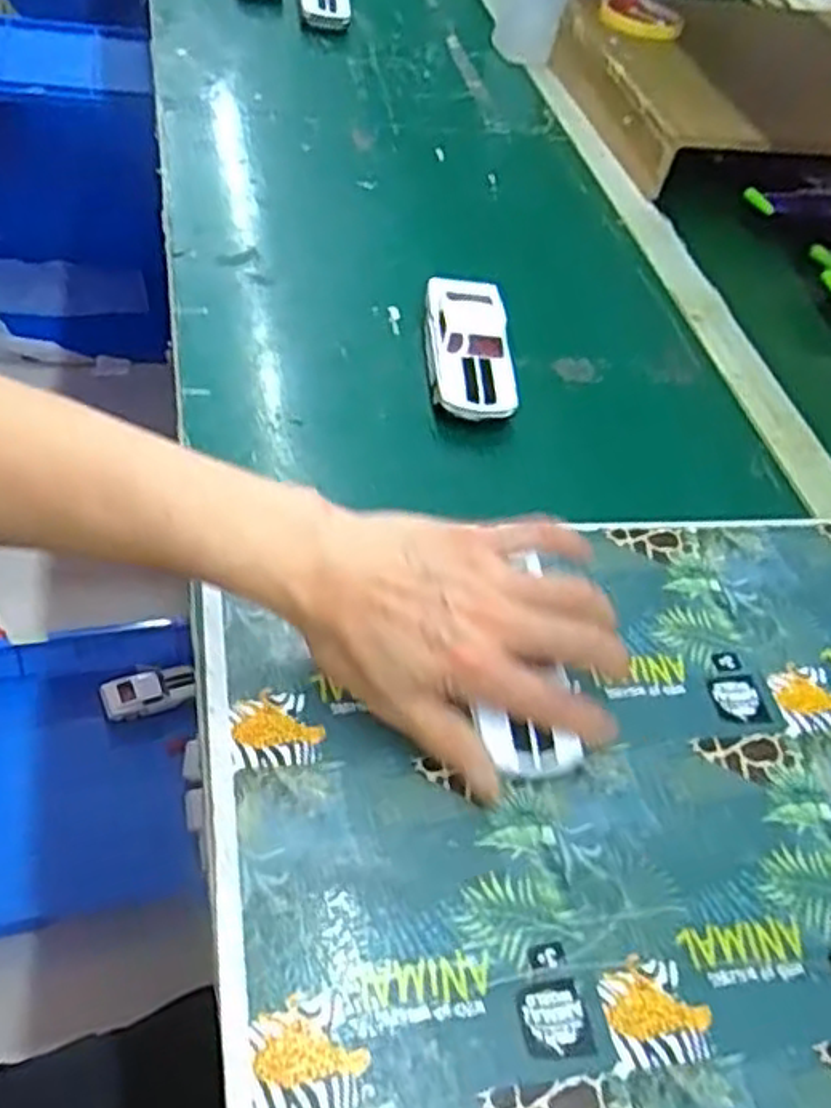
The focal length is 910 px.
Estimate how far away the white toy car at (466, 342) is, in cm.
62.0
